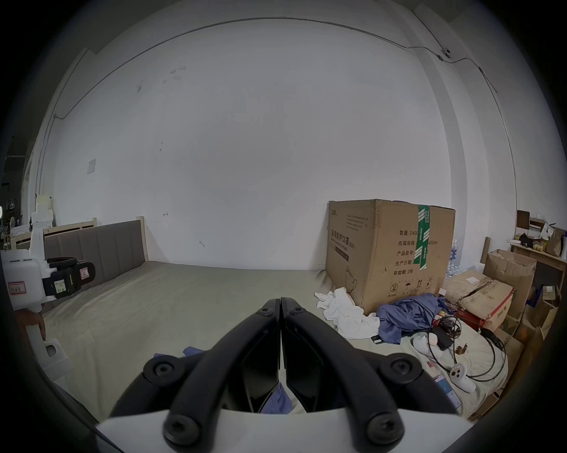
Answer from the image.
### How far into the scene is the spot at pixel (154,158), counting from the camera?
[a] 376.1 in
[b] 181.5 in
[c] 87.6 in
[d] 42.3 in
[d] 42.3 in

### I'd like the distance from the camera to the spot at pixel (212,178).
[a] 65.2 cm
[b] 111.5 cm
[b] 111.5 cm

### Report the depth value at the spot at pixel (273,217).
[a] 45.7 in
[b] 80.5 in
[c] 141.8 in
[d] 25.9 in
[a] 45.7 in

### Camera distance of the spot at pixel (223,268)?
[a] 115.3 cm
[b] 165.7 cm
[a] 115.3 cm

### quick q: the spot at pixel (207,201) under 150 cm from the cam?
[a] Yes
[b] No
[a] Yes

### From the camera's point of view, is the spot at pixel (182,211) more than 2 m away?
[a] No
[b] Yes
[a] No

